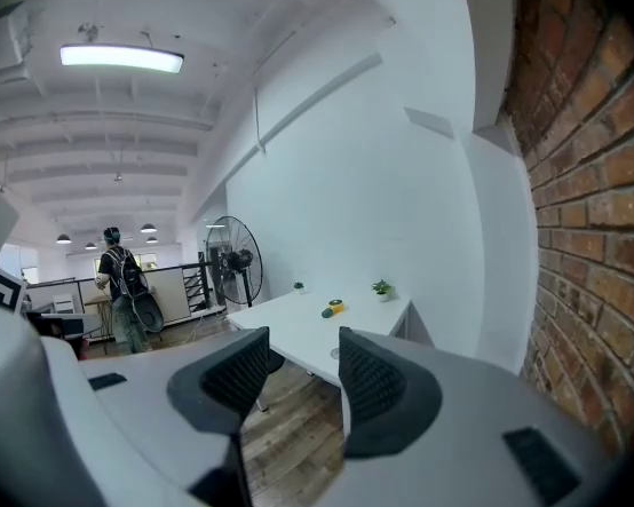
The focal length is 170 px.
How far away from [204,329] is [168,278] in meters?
0.961

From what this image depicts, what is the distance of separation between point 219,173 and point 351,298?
91.58 inches

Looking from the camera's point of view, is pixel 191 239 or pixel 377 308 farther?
pixel 191 239

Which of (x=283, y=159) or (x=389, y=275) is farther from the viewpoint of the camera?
(x=283, y=159)

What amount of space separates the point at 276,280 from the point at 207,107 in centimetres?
279.4

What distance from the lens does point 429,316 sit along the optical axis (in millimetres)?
715

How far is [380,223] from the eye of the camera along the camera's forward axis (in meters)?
0.830

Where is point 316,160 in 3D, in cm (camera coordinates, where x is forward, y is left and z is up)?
(103.0, -0.1, 59.9)

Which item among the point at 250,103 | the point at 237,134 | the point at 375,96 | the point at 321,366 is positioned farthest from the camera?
the point at 237,134

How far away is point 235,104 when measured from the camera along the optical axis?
64.16 inches

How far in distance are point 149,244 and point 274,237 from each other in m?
5.127

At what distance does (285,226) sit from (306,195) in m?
0.306

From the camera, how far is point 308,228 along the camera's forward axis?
3.779 feet

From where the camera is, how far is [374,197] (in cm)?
82.8

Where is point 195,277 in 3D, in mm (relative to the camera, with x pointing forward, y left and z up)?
(3076, 2491, -521)

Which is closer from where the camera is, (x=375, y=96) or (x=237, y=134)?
(x=375, y=96)

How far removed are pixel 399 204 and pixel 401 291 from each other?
0.415 metres

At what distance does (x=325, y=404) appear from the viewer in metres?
0.933

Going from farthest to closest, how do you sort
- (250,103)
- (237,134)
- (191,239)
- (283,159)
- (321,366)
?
(191,239) → (237,134) → (250,103) → (283,159) → (321,366)

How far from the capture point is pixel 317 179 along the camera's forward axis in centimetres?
104.6

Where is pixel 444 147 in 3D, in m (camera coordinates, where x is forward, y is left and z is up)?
(0.576, -0.554, 0.445)

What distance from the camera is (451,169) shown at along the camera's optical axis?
0.580 m

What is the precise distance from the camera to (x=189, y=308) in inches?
96.16
